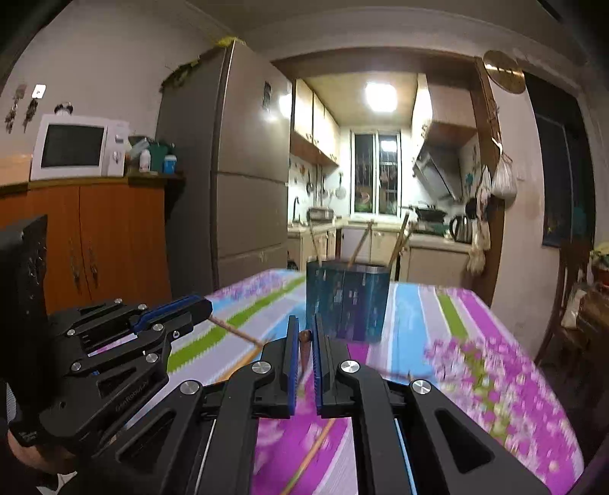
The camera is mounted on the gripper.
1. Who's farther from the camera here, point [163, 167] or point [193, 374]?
I'd go with point [163, 167].
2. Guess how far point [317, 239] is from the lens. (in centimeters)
Estimated at 211 cm.
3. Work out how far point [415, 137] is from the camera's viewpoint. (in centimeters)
I'd estimate 229 cm.
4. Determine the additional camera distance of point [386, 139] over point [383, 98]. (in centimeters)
It's 101 cm deeper.
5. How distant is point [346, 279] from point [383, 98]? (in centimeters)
Just about 271 cm.
